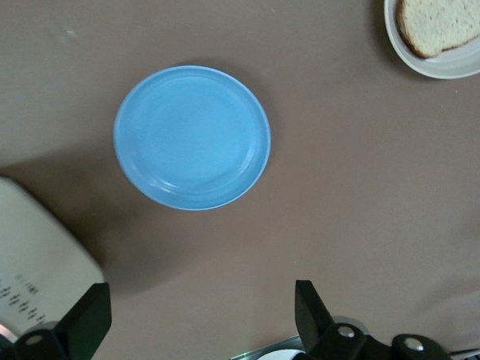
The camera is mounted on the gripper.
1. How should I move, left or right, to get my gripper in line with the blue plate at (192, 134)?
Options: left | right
left
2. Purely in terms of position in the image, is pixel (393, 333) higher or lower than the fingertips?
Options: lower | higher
lower
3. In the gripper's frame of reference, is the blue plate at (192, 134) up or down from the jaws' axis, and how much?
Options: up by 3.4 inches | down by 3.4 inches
up by 3.4 inches
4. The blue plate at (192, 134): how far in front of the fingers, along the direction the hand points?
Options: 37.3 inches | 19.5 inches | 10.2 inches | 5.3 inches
10.2 inches
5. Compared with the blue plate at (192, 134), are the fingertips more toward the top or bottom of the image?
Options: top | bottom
bottom
